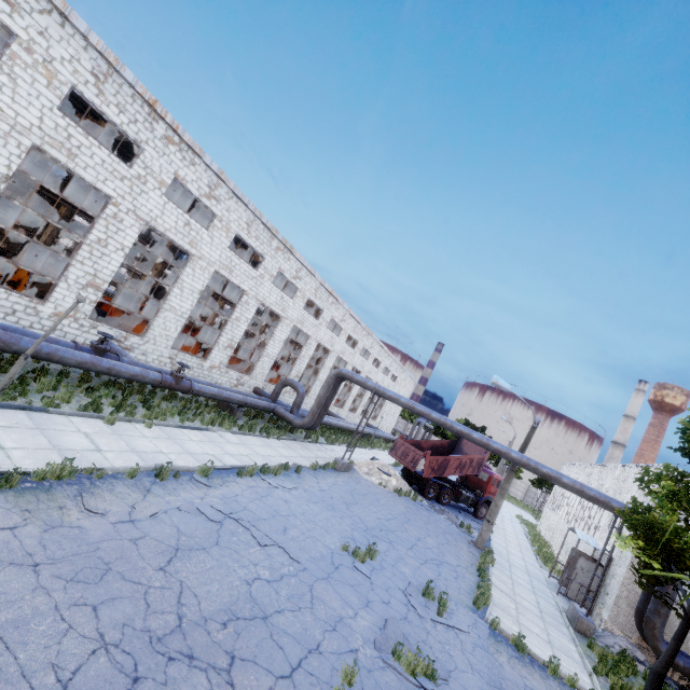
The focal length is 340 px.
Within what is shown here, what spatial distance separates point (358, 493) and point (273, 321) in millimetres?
15112

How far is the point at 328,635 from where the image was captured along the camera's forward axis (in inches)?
261

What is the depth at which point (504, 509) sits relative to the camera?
41.8 meters

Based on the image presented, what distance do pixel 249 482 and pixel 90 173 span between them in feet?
44.3

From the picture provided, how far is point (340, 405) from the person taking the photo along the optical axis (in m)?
42.6

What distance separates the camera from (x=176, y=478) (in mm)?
9484

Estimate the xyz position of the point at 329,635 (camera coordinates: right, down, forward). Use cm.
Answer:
(-30, 560, 665)

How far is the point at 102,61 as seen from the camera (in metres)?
12.8

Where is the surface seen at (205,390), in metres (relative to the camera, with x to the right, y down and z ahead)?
(-6.78, 2.22, 16.75)

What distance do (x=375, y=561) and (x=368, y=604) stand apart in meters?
2.50

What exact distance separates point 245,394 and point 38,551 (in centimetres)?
1569

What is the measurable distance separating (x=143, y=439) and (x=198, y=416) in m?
5.33

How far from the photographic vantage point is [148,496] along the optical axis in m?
8.09

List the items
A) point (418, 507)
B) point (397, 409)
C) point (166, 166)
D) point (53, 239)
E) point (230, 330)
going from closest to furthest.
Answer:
point (166, 166) → point (418, 507) → point (230, 330) → point (53, 239) → point (397, 409)

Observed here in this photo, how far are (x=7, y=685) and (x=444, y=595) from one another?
1073cm

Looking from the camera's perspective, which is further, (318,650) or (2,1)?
(2,1)

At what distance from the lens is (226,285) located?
43.6m

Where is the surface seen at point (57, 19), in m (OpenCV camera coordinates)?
(-9.56, -10.81, 11.48)

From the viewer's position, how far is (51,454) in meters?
7.80

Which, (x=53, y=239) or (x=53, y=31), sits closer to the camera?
(x=53, y=31)

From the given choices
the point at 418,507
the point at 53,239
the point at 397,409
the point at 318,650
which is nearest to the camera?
the point at 318,650

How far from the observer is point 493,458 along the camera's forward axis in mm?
76375
